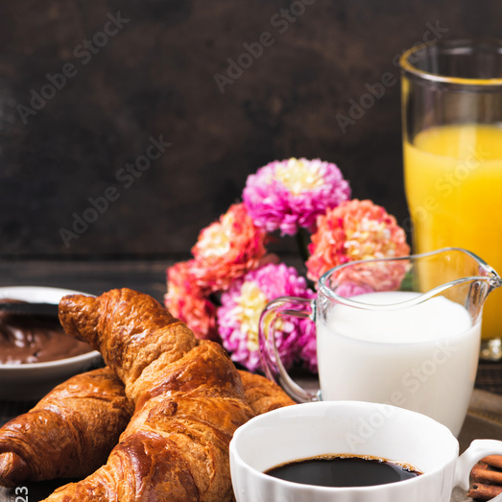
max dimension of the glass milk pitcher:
10.1 cm
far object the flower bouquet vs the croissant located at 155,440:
the flower bouquet
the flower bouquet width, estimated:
10.8 cm
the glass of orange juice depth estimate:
80.5 cm
